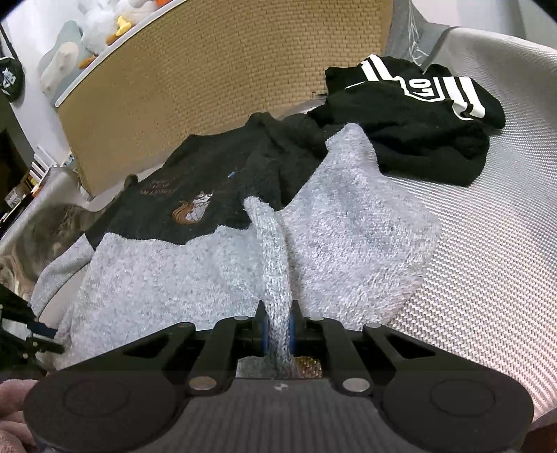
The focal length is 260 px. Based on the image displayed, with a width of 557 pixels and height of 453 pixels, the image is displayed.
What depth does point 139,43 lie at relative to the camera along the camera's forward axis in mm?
461

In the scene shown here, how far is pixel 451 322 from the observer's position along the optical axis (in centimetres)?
14.2

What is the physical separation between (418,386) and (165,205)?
1.366ft

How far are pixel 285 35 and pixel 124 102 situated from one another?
472mm

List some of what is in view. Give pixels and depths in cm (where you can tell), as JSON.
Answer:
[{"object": "small squirrel motif", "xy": [193, 209]}, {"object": "black striped garment", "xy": [418, 115], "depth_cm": 26.0}, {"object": "tan woven panel", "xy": [226, 77], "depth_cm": 50.0}]

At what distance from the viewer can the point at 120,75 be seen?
521 mm

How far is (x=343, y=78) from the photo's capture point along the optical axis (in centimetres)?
43.7

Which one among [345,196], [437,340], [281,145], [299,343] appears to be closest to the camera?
[299,343]

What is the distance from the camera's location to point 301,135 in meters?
0.36

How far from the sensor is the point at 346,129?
0.848 ft

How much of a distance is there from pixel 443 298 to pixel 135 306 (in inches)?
10.94

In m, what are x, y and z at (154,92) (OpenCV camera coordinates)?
(-0.317, -0.393, 0.539)

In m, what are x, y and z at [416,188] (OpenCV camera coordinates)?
(0.147, -0.058, 0.243)

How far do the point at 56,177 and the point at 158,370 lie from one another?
1037 mm

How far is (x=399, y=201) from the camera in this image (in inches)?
8.13

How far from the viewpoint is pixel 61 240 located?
0.48 m

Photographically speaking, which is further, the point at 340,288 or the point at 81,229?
the point at 81,229

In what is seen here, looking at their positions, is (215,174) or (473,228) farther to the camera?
(215,174)
